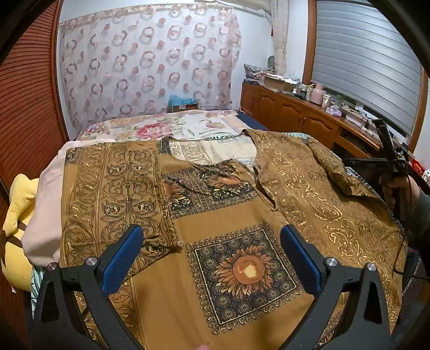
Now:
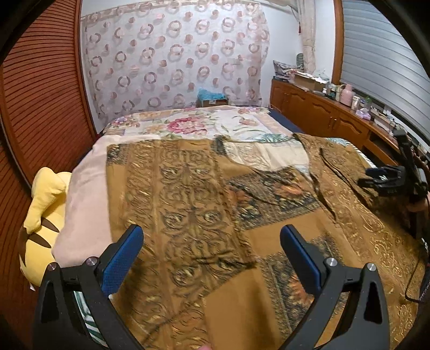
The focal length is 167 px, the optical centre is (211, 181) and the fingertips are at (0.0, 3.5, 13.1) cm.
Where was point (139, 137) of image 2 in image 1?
[95, 141]
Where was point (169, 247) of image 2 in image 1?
[105, 231]
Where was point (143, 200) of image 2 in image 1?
[88, 192]
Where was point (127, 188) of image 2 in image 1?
[76, 183]
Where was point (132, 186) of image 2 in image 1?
[80, 181]
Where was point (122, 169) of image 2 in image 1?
[75, 168]
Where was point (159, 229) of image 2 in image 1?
[99, 216]
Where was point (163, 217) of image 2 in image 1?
[104, 207]
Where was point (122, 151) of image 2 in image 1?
[77, 153]
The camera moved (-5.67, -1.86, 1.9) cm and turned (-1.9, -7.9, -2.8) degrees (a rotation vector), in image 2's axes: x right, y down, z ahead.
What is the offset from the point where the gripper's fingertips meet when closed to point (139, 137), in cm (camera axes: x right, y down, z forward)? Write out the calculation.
Same point in image 1: (95, 141)
Lens distortion: too large to triangulate
Depth by eye ≈ 25.0 cm
Right of the camera ≈ -11.8 cm
Down from the camera ≈ -7.1 cm
From the fingertips = (right, down, depth) - fingertips = (-11.8, -7.1, 25.0) - (0.0, 3.5, 13.1) = (-11.8, -10.6, 11.9) cm
Between the fingers? no
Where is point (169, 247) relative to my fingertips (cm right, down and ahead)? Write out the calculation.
Same point in image 1: (105, 231)
Lens distortion: too large to triangulate
Depth by eye ≈ 14.8 cm
Right of the camera ≈ -4.0 cm
Down from the camera ≈ 6.4 cm
From the fingertips = (right, down, depth) - fingertips = (-4.0, 6.4, 14.8) - (0.0, 3.5, 13.1) = (-4.0, 2.9, 1.7) cm
Between the fingers? no
